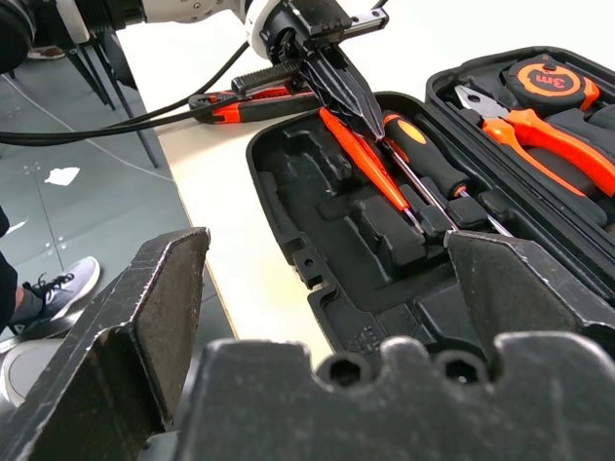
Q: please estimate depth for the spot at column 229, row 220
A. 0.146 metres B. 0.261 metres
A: B
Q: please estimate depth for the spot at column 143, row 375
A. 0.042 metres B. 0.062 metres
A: B
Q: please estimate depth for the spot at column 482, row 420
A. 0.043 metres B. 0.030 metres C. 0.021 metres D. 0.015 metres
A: A
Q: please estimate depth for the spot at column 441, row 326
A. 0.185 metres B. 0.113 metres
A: A
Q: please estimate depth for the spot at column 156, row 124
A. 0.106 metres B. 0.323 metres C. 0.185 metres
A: B
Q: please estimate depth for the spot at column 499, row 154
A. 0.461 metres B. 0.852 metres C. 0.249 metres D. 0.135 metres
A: C
